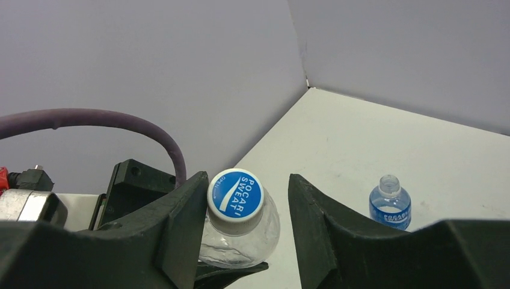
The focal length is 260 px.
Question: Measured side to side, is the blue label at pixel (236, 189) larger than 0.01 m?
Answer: yes

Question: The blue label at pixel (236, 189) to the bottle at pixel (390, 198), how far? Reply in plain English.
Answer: Between the blue label at pixel (236, 189) and the bottle at pixel (390, 198), the distance is 0.354 m.

